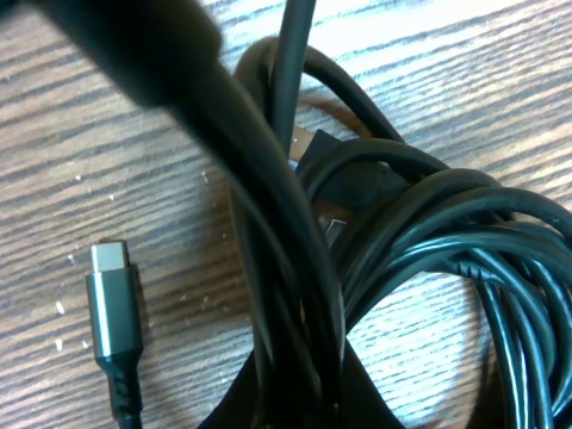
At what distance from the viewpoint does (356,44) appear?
9.7 cm

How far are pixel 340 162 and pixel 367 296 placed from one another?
33 mm

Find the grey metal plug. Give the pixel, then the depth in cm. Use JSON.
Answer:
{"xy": [111, 311], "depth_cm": 10.4}

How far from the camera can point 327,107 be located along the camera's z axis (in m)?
0.099

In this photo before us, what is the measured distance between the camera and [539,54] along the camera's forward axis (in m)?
0.097

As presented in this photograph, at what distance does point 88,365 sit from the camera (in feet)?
0.368

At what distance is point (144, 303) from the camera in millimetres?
109

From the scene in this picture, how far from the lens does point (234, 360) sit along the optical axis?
112 millimetres

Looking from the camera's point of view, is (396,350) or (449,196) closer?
(449,196)

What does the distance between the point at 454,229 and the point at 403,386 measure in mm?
54

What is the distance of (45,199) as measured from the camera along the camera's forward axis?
10.4 centimetres

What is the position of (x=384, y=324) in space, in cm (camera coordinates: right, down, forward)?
(2.9, 3.2, 11.0)

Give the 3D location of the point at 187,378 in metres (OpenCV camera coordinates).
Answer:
(-0.028, 0.047, 0.113)

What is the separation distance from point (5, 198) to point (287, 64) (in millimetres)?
80

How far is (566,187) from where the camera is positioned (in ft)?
0.338

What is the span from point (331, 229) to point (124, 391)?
0.237 ft
